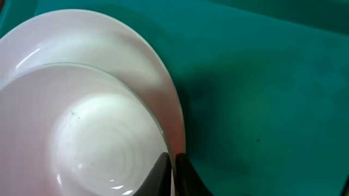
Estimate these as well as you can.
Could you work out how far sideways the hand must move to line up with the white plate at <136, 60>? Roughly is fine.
1 inch left
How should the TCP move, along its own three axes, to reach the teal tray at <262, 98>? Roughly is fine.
2 inches right / 1 inch up / 1 inch forward
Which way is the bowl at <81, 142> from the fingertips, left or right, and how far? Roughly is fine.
3 inches left
